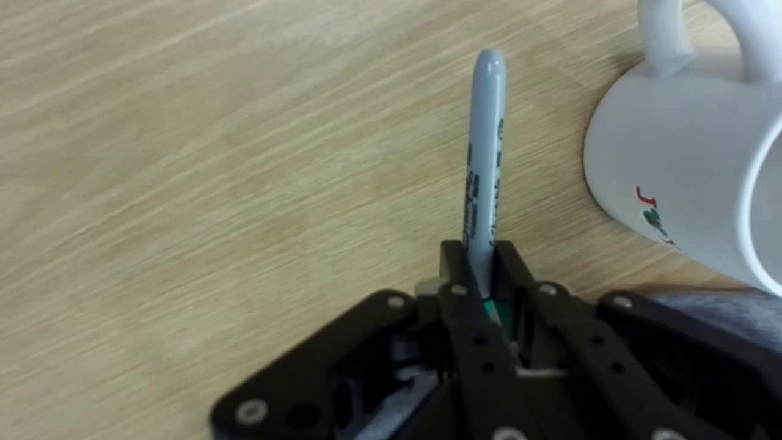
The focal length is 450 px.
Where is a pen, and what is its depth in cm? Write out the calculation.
Pixel: (487, 102)
Edges: (467, 173), (499, 175)
Apparent size = √((499 − 467)² + (175 − 173)²) = 32 px
Real size ≈ 1.1 cm
Depth = focal length × real size / apparent size = 450 × 1.1 / 32 = 15.5 cm
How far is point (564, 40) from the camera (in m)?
0.223
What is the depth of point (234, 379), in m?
0.270
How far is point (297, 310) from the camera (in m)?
0.258
